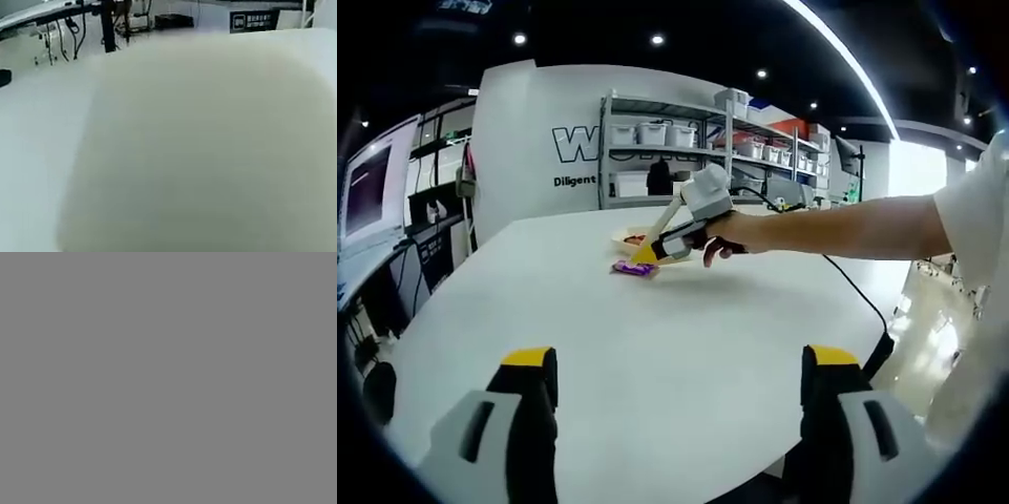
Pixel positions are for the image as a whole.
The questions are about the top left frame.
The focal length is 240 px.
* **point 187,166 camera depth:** 19.4 centimetres
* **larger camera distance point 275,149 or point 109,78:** point 109,78
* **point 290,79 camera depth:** 32.7 centimetres
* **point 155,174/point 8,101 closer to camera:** point 155,174
